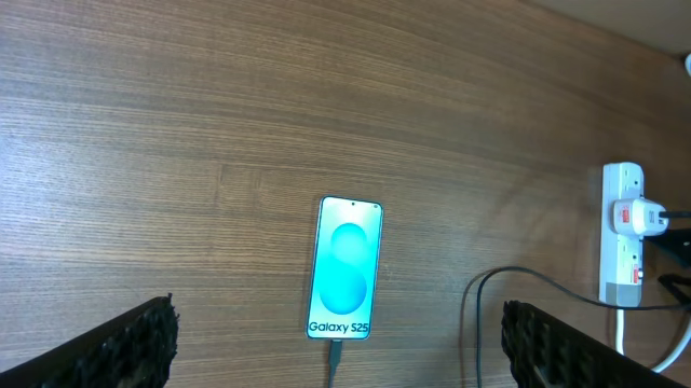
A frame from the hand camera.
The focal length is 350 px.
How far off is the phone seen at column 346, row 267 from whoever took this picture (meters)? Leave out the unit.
0.367
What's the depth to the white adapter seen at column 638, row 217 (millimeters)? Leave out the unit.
460
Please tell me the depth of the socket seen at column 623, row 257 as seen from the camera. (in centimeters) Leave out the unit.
48.9
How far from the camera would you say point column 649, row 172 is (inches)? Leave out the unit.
22.0
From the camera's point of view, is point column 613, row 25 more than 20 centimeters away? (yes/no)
yes
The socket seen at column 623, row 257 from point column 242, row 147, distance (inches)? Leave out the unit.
20.9
